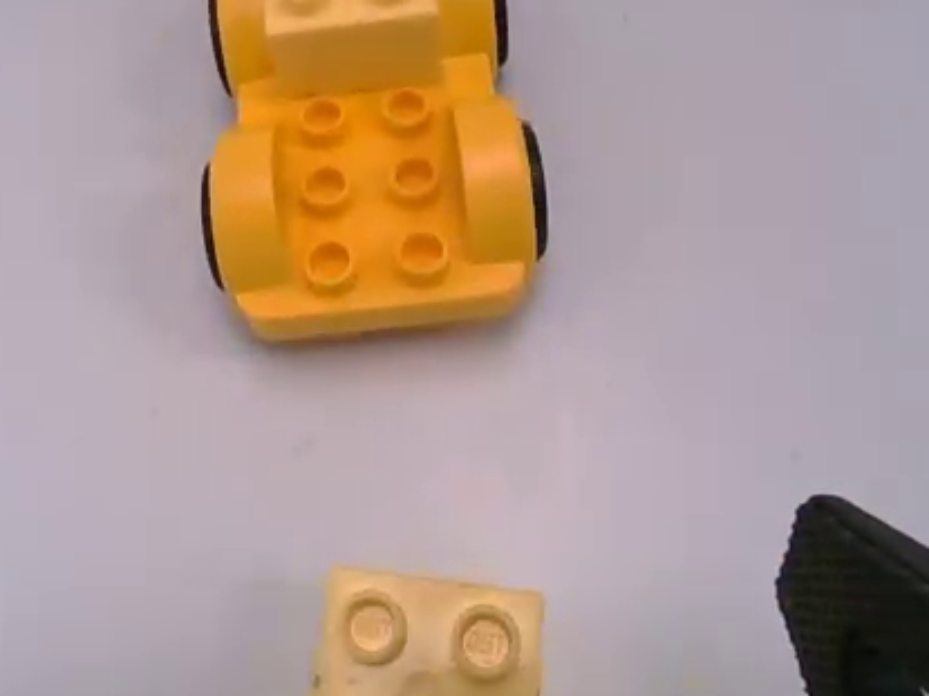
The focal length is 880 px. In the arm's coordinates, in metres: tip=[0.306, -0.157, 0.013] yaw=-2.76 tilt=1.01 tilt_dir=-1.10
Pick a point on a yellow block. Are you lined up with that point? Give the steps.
Yellow block: at (428, 663)
Going straight down, the gripper lands at: (418, 601)
Gap right in the image: about 0.001 m
Gap up in the image: about -0.008 m
Image right, in the arm's axes = (cos(yaw), sin(yaw)) = (cos(-2.76), sin(-2.76)) = (-0.928, -0.372)
Image up, in the arm's axes = (-sin(yaw), cos(yaw)) = (0.372, -0.928)
Move = gap right * image right + gap up * image up = 0.001 * (-0.928, -0.372) + (-0.008) * (0.372, -0.928) = (-0.004, 0.007) m
New position = tip + move = (0.306, -0.157) + (-0.004, 0.007) = (0.302, -0.150) m
Length of the move = sqrt((-0.004)^2 + 0.007^2) = 0.008 m
Lined up (within 0.02 m)? 0.008 < 0.02, so yes
